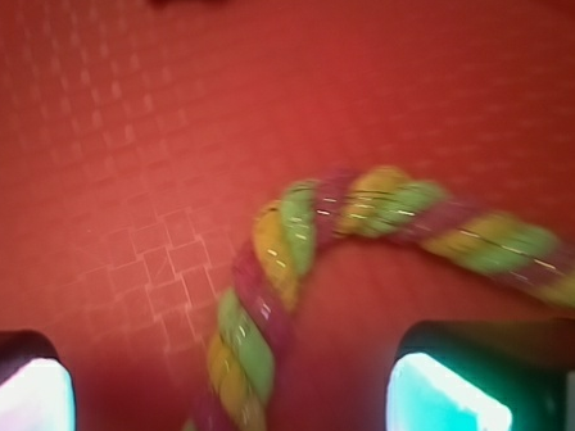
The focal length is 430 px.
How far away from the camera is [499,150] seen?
140 millimetres

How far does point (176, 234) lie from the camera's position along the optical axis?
116 mm

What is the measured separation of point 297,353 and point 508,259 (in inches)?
2.32

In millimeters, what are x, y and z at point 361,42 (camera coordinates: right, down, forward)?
(25, -58, 145)

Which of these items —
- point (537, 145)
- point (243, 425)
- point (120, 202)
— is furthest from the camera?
point (537, 145)

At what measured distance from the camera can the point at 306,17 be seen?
0.479 ft

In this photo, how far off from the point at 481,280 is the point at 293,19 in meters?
0.101

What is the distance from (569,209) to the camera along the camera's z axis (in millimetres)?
137

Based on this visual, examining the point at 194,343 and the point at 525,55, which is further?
the point at 525,55

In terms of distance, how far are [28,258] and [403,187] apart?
10.3cm

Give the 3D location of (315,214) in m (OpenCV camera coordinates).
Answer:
(0.007, 0.000, 0.109)

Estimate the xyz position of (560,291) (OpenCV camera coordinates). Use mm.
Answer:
(71, 20, 116)

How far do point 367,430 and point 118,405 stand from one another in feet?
0.204

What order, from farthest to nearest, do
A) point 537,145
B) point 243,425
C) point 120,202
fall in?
point 537,145, point 120,202, point 243,425

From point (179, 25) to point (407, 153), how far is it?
0.282 feet

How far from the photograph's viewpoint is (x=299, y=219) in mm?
107

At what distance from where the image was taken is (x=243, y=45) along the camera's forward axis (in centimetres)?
13.9

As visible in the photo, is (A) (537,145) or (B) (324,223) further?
(A) (537,145)

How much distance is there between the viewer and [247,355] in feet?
0.316

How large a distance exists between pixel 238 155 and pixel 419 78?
0.216 feet

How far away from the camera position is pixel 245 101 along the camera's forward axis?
132 millimetres

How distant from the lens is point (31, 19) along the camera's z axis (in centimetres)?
13.1
